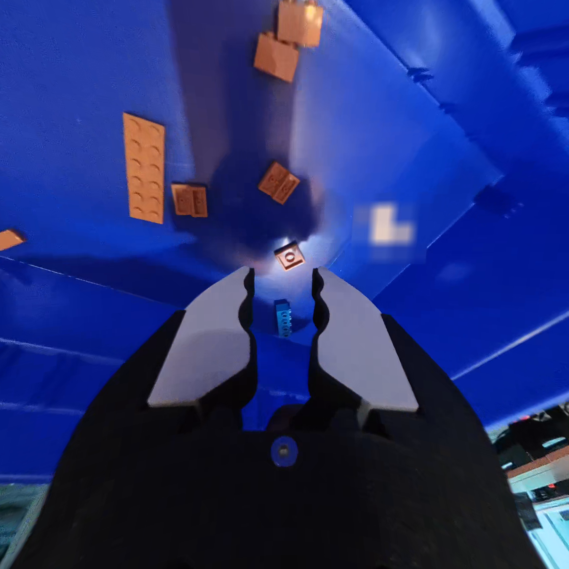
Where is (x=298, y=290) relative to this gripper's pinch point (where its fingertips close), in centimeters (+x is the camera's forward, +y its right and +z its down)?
(3.7, 1.1, 1.3)

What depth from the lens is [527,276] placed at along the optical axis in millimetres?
117

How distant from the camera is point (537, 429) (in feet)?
5.21

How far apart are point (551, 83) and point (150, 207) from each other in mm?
160

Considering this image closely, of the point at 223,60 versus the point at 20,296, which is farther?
the point at 20,296

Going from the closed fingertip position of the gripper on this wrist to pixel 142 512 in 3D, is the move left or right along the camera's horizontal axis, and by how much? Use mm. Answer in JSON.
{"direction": "left", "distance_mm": 24}

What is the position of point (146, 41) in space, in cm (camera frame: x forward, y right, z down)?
(9.1, -5.3, -9.3)

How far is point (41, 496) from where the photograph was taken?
6.225ft

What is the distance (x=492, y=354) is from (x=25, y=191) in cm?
24.7

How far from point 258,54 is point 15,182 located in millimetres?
129

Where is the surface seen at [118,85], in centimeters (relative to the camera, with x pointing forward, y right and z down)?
(9.8, -6.8, -8.2)

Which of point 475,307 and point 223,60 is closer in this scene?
point 223,60

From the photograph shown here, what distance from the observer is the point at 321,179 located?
131mm

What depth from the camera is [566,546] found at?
12.432ft

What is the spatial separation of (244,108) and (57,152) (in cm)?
8.8

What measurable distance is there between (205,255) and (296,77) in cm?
10.3

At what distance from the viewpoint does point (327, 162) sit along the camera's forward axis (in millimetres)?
125

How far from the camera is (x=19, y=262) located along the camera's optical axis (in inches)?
5.55

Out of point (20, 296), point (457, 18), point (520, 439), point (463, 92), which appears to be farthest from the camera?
point (520, 439)

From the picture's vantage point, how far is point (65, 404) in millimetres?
111

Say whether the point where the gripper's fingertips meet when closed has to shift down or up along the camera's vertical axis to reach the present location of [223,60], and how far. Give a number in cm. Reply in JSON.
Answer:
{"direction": "up", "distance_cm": 8.2}

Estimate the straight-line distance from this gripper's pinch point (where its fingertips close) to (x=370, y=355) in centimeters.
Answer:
7.9

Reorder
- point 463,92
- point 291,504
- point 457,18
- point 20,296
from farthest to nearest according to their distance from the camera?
point 20,296 → point 463,92 → point 457,18 → point 291,504

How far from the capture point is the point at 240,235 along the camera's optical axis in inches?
5.80

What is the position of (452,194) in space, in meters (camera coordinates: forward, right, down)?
(0.144, 0.101, -0.054)

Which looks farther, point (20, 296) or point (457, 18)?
point (20, 296)

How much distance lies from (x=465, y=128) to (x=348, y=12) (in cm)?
7.6
